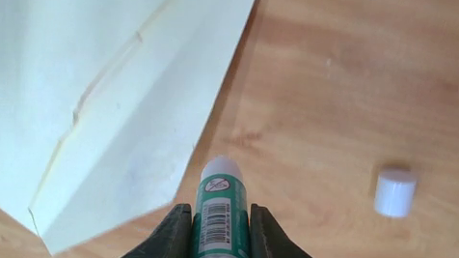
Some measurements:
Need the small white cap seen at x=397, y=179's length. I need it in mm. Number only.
27
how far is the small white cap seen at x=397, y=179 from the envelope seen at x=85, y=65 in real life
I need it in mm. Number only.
188
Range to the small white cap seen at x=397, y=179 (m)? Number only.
0.223
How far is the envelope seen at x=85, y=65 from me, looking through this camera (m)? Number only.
0.241
